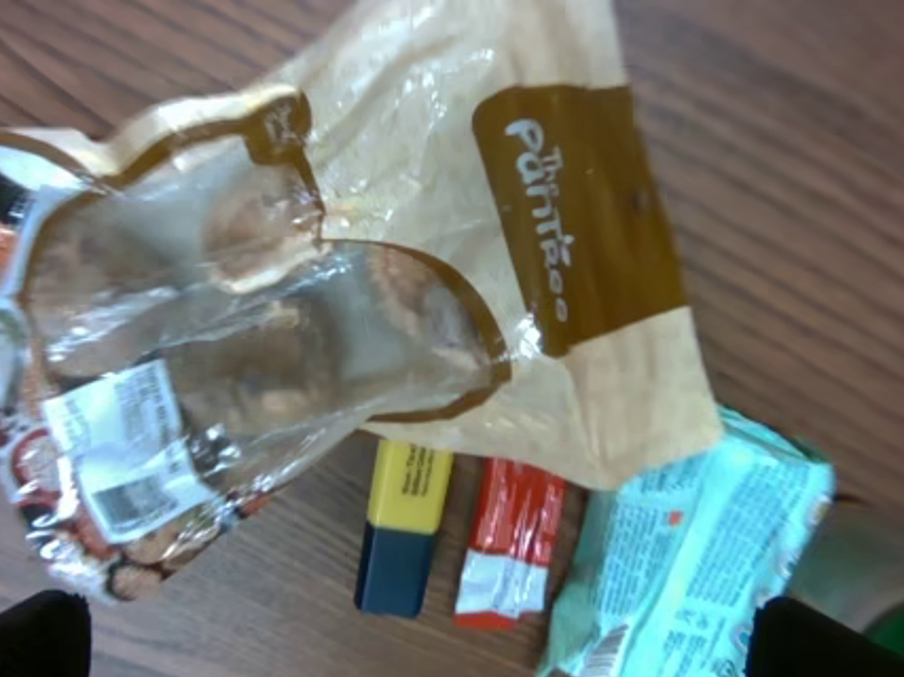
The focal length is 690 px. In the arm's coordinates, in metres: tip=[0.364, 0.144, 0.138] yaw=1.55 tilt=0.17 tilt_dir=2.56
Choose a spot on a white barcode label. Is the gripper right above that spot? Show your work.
White barcode label: at (117, 430)
Where the gripper would land: (392, 405)
Offset right in the picture ≈ -0.078 m
Offset up in the picture ≈ -0.010 m
Picture right, in the arm's axes = (cos(yaw), sin(yaw)) = (cos(1.55), sin(1.55)) = (0.021, 1.000)
Picture up, in the arm's axes = (-sin(yaw), cos(yaw)) = (-1.000, 0.021)
Move = offset right * picture right + offset up * picture up = -0.078 * (0.021, 1.000) + (-0.010) * (-1.000, 0.021) = (0.008, -0.078) m
Goal = tip + move = (0.364, 0.144) + (0.008, -0.078) = (0.372, 0.066) m
Length of the move = sqrt(0.008^2 + (-0.078)^2) = 0.078 m
Lined up (within 0.02 m)? 0.078 >= 0.02, so no
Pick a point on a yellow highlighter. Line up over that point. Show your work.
Yellow highlighter: at (413, 468)
Where the gripper would land: (392, 405)
Offset right in the picture ≈ 0.009 m
Offset up in the picture ≈ -0.032 m
Picture right, in the arm's axes = (cos(yaw), sin(yaw)) = (cos(1.55), sin(1.55)) = (0.021, 1.000)
Picture up, in the arm's axes = (-sin(yaw), cos(yaw)) = (-1.000, 0.021)
Move = offset right * picture right + offset up * picture up = 0.009 * (0.021, 1.000) + (-0.032) * (-1.000, 0.021) = (0.032, 0.008) m
Goal = tip + move = (0.364, 0.144) + (0.032, 0.008) = (0.396, 0.152) m
Length of the move = sqrt(0.032^2 + 0.008^2) = 0.033 m
Lined up already (within 0.02 m)? 0.033 >= 0.02, so no
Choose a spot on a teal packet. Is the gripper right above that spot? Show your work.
Teal packet: at (695, 538)
Where the gripper would land: (392, 405)
Offset right in the picture ≈ 0.100 m
Offset up in the picture ≈ -0.054 m
Picture right, in the arm's axes = (cos(yaw), sin(yaw)) = (cos(1.55), sin(1.55)) = (0.021, 1.000)
Picture up, in the arm's axes = (-sin(yaw), cos(yaw)) = (-1.000, 0.021)
Move = offset right * picture right + offset up * picture up = 0.100 * (0.021, 1.000) + (-0.054) * (-1.000, 0.021) = (0.056, 0.099) m
Goal = tip + move = (0.364, 0.144) + (0.056, 0.099) = (0.420, 0.243) m
Length of the move = sqrt(0.056^2 + 0.099^2) = 0.114 m
Lined up (within 0.02 m)? 0.114 >= 0.02, so no
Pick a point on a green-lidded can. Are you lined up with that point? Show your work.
Green-lidded can: at (879, 578)
Where the gripper would land: (392, 405)
Offset right in the picture ≈ 0.146 m
Offset up in the picture ≈ -0.055 m
Picture right, in the arm's axes = (cos(yaw), sin(yaw)) = (cos(1.55), sin(1.55)) = (0.021, 1.000)
Picture up, in the arm's axes = (-sin(yaw), cos(yaw)) = (-1.000, 0.021)
Move = offset right * picture right + offset up * picture up = 0.146 * (0.021, 1.000) + (-0.055) * (-1.000, 0.021) = (0.058, 0.145) m
Goal = tip + move = (0.364, 0.144) + (0.058, 0.145) = (0.422, 0.289) m
Length of the move = sqrt(0.058^2 + 0.145^2) = 0.156 m
Lined up (within 0.02 m)? 0.156 >= 0.02, so no
